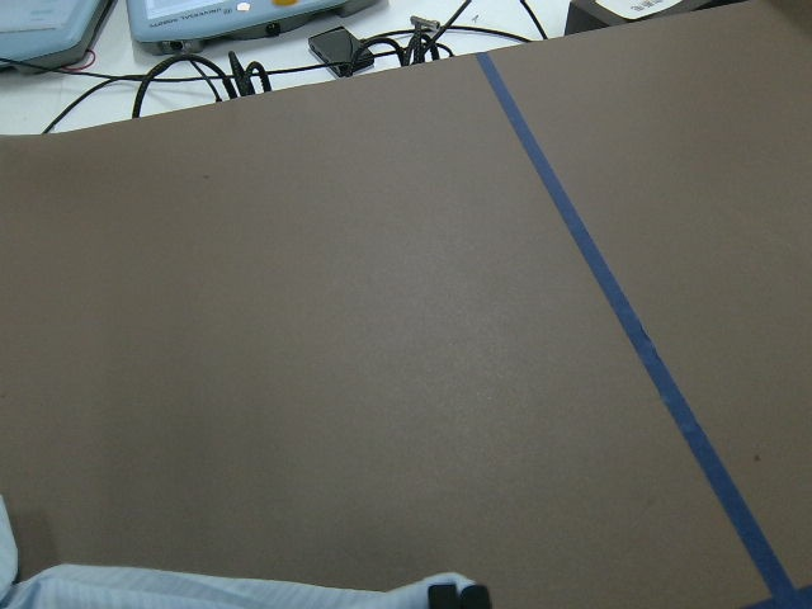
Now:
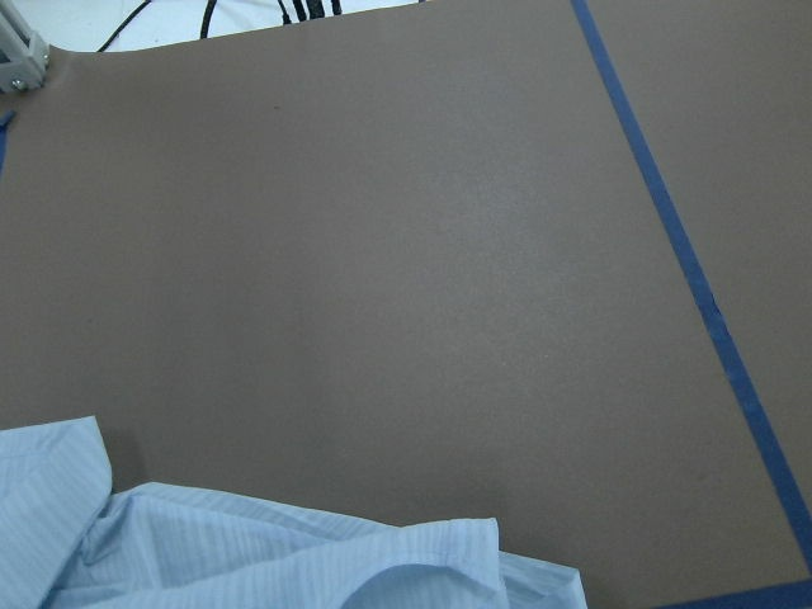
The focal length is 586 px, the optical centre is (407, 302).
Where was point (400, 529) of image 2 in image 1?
[344, 592]
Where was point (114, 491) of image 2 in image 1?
[20, 577]
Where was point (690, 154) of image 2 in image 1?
[605, 196]
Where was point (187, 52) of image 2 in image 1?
[116, 131]
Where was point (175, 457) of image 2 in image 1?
[91, 533]
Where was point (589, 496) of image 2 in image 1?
[538, 534]
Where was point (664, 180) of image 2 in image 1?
[583, 221]
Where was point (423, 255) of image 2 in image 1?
[355, 305]
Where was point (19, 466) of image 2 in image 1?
out of view
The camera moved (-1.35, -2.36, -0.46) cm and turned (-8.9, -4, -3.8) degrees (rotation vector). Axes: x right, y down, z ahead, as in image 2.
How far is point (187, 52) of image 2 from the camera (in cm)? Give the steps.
In image 1: (116, 131)
Lens distortion: small
Corrected for the turn = (116, 131) rotated by (8.9, 4, 3.8) degrees = (165, 15)
Disparity in y = 15 - 52 = -37 px
Pixels from centre = 15 - 302 = -287 px
Depth = (focal length · move down - pixels from centre · move ahead) / disparity = (586 · (-2.36) - (-287) · (-0.46)) / (-37) = (-1382.96 - 132.02) / (-37) = -1514.98 / (-37) = 40.9 cm
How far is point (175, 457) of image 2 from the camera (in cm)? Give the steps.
In image 1: (91, 533)
Lens distortion: small
Corrected for the turn = (91, 533) rotated by (8.9, 4, 3.8) degrees = (144, 409)
Disparity in y = 409 - 457 = -48 px
Pixels from centre = 409 - 302 = 107 px
Depth = (focal length · move down - pixels from centre · move ahead) / disparity = (586 · (-2.36) - 107 · (-0.46)) / (-48) = (-1382.96 - (-49.22)) / (-48) = -1333.74 / (-48) = 27.8 cm
